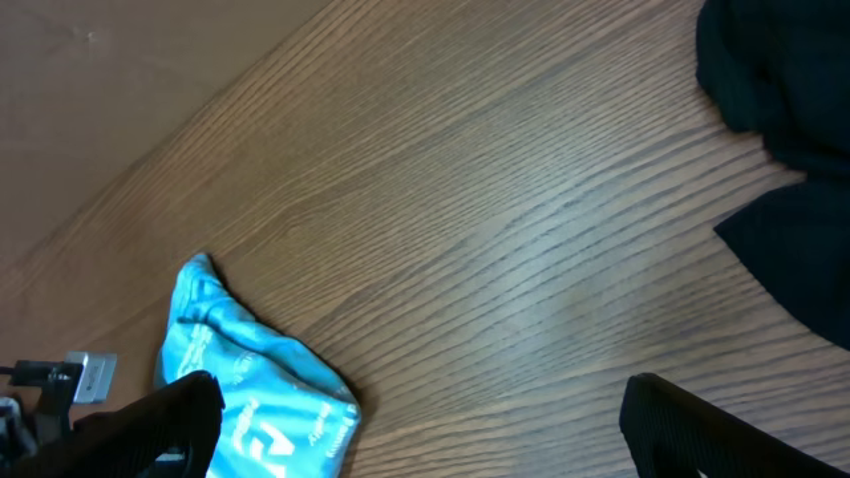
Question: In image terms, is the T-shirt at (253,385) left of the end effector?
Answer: yes

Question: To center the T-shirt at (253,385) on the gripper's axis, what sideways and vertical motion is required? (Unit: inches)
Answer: left: 5.9 in, then down: 8.0 in

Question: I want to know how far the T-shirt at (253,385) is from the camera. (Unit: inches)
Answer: around 14.9 in

